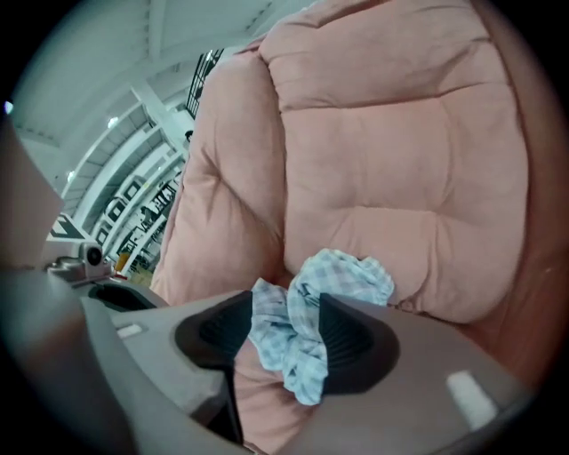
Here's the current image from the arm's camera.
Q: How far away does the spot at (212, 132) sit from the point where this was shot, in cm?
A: 18.1
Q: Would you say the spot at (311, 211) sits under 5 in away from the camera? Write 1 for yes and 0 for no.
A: 0
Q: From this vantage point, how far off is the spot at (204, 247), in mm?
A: 185
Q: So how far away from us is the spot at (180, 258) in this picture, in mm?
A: 177
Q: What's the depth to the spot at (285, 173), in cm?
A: 22.4
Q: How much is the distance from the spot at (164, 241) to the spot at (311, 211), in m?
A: 0.271
